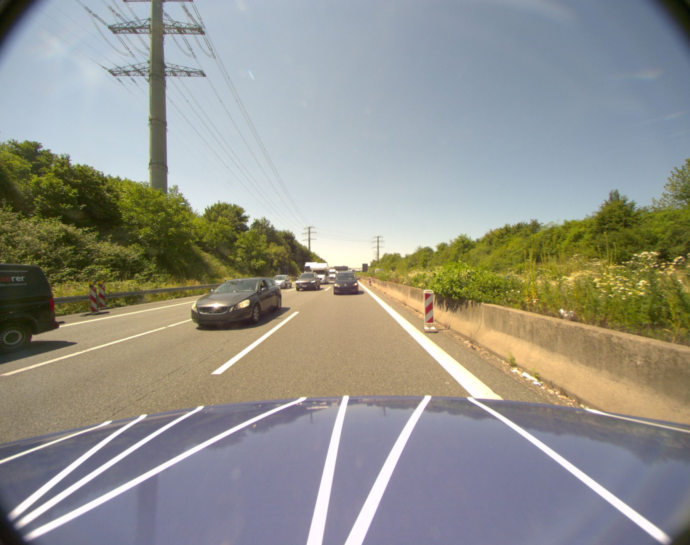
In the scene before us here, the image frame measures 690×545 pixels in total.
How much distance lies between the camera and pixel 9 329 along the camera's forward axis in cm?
516

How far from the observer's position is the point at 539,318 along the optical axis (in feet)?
12.3

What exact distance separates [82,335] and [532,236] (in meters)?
44.7

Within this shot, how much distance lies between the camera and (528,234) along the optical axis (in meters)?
37.7

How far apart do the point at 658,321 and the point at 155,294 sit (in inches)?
833

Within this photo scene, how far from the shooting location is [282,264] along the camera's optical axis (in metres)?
59.3

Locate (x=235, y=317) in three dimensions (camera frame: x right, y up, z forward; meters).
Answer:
(-3.12, -1.20, 6.83)

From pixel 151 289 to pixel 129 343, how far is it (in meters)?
12.7

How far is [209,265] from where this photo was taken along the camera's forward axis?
99.8ft

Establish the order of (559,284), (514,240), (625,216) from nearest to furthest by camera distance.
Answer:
(559,284) < (625,216) < (514,240)

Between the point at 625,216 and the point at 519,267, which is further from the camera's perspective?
the point at 519,267

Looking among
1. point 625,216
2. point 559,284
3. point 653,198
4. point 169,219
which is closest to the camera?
point 559,284

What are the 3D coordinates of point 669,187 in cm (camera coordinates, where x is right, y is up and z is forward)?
(3912, 1061, 2931)

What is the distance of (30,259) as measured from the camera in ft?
41.7

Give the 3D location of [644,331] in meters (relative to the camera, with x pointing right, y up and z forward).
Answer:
(3.28, -0.61, 2.67)

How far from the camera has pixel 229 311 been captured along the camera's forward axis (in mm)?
6750

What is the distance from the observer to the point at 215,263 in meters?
32.6

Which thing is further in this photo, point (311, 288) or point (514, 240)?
point (514, 240)

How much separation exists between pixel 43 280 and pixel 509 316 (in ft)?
33.9

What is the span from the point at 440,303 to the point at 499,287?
199 cm

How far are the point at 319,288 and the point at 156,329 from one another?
1734 cm

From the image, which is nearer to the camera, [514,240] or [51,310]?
[51,310]

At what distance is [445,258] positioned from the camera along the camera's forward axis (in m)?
68.4
